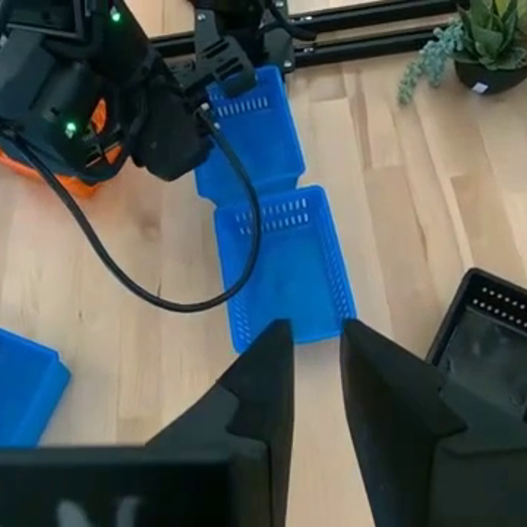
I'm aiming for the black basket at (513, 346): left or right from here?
right
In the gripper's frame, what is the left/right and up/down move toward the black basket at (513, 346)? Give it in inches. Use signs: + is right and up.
[8.4, -6.8]
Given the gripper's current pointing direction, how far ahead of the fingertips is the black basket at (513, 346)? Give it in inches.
11.5
